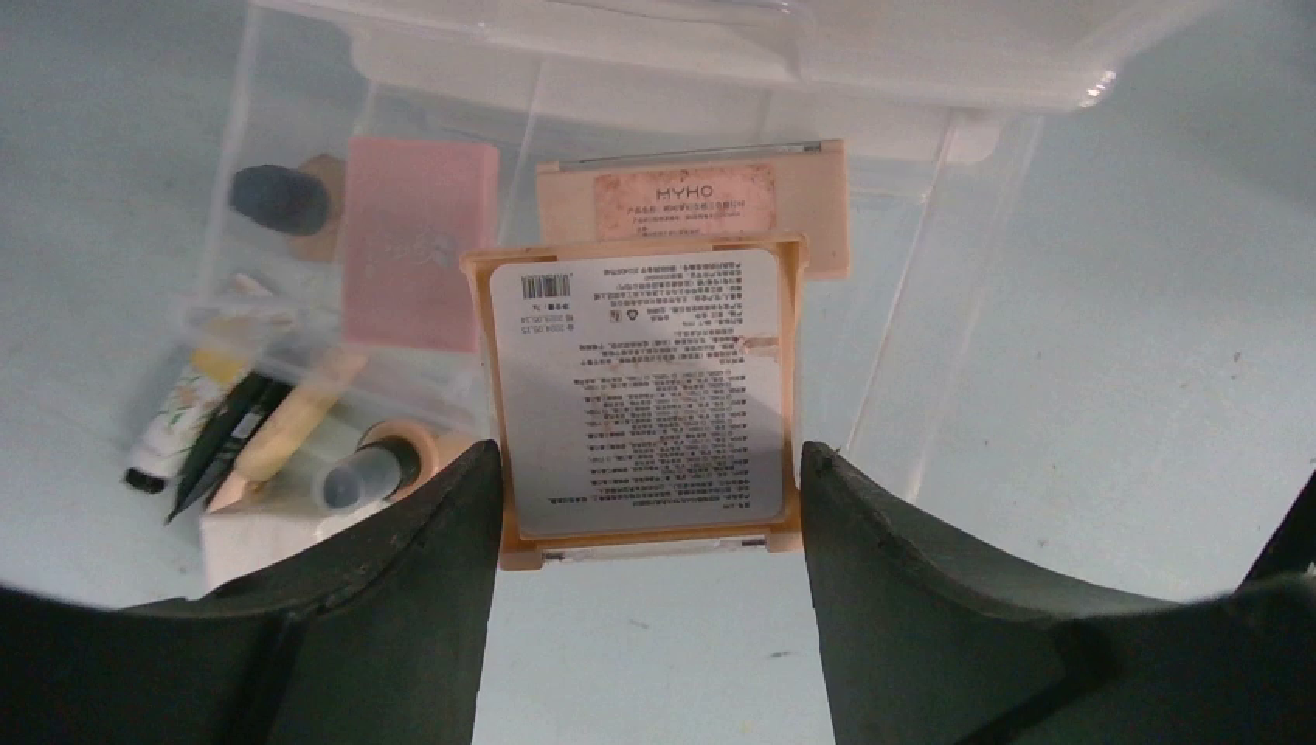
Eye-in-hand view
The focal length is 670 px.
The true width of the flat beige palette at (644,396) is 64 mm.
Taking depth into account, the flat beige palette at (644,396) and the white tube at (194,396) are 280 mm apart.
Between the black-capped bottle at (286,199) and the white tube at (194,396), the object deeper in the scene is the white tube.
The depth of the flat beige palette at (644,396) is 141 mm.
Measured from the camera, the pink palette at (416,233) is 234 mm away.
